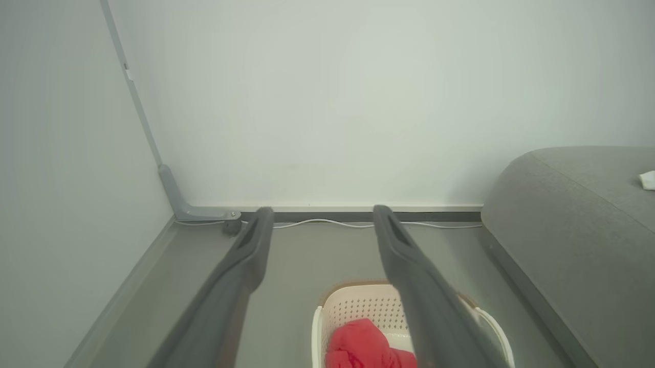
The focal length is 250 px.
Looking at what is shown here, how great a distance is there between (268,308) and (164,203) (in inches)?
18.43

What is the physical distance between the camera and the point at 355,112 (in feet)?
2.30

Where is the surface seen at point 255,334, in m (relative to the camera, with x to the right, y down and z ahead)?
(-0.168, 0.319, 0.563)

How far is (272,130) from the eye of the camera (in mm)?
725

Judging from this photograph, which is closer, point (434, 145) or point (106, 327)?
point (106, 327)

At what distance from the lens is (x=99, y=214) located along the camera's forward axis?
0.53 metres

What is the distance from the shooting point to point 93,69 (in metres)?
0.50

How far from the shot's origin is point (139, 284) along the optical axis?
66.3 centimetres

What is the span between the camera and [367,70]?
63.9cm

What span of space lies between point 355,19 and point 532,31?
0.44 m

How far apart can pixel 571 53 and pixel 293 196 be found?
87.3cm

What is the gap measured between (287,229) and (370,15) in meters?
0.66

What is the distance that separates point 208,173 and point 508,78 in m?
0.91

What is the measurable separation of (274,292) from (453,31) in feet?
2.60

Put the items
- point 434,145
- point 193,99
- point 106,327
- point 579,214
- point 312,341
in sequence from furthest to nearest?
point 434,145 → point 193,99 → point 106,327 → point 579,214 → point 312,341

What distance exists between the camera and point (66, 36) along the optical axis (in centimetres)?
43.2

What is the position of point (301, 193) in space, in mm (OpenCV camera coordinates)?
(-95, -3, 855)

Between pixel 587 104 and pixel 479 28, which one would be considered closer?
pixel 479 28

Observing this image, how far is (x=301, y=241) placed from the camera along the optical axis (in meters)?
0.82

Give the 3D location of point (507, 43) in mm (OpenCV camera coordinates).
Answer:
(444, -378, 604)

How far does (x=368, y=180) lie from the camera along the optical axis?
0.83m

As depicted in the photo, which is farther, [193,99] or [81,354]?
[193,99]

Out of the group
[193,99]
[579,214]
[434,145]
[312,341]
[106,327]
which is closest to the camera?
[312,341]
